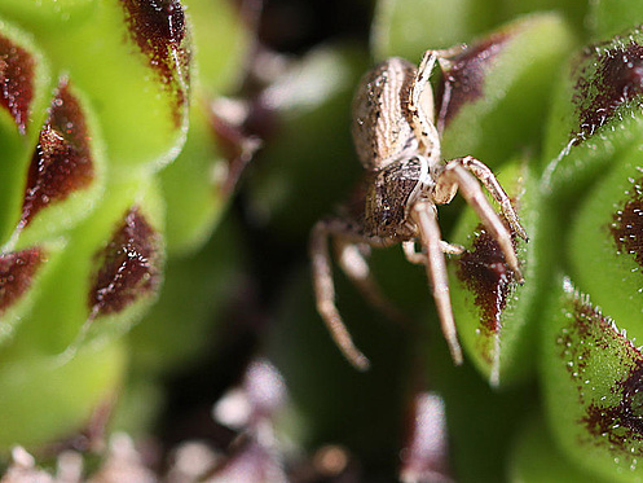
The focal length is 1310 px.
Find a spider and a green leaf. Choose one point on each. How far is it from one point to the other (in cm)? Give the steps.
Spider: at (405, 197), depth ≈ 4.1 cm
Green leaf: at (620, 96), depth ≈ 3.9 cm
Gap across the image ≈ 0.7 cm
Depth gap = 4.1 - 3.9 = 0.2 cm
Distance = √(gap across the image² + depth gap²) = √(0.7² + 0.2²) = 0.7 cm
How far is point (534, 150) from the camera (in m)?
0.042
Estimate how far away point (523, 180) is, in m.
0.040
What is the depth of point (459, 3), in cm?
4.6
